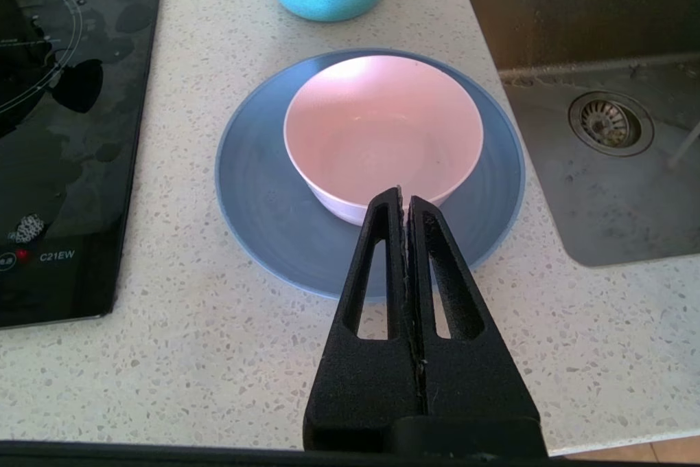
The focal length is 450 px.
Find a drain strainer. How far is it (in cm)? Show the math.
Position in the image: (610, 121)
Opposite edges: (569, 117), (653, 130)
Size in the image = sqrt((653 - 569)**2 + (130 - 117)**2) = 85 px
True size ~ 11.1 cm
Depth = focal length * true size / size in the image = 450 * 11.1 / 85 = 58.8 cm
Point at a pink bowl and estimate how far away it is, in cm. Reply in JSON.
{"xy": [384, 128], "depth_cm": 30.6}
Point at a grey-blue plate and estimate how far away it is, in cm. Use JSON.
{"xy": [292, 235], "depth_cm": 26.0}
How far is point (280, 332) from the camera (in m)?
0.248
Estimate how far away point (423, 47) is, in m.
0.364
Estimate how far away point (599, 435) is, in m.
0.229
